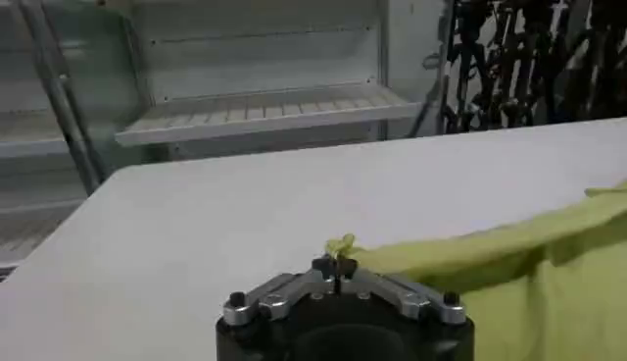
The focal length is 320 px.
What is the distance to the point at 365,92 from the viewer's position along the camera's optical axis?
3.877 ft

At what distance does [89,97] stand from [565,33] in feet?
5.638

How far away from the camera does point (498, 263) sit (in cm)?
25.7

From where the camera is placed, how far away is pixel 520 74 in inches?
47.01

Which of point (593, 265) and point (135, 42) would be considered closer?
point (593, 265)

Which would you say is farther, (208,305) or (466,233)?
(466,233)

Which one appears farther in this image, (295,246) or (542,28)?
(542,28)

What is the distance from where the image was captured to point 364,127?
4.435 ft

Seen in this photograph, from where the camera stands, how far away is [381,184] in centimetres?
41.5

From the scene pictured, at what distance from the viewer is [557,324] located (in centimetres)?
21.2

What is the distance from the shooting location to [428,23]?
1231mm

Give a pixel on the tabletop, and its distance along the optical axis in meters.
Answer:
[197,245], 0.320 meters

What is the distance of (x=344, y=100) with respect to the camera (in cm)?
110.3

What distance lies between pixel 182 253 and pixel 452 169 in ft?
1.166

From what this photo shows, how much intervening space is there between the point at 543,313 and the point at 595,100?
1.386 meters

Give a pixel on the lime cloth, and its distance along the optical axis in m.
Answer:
(489, 257), 0.248 m

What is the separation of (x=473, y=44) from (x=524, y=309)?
3.595 feet

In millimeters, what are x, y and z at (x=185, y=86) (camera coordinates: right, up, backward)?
(-482, 365, -1205)

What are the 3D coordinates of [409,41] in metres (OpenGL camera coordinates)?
(0.370, 0.553, -1.247)
